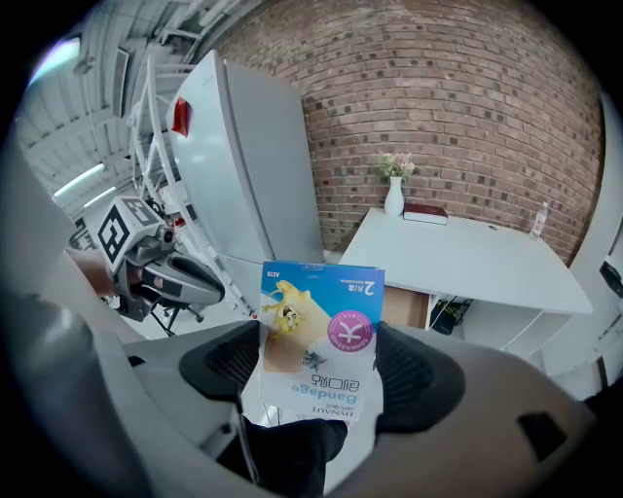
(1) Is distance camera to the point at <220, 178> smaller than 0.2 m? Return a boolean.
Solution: False
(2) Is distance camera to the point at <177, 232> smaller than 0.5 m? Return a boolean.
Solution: False
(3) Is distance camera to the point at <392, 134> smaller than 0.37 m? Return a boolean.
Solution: False
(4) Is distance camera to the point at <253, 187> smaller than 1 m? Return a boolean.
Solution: True
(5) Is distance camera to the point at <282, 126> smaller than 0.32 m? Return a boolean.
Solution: False
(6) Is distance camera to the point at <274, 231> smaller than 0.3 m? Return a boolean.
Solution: False
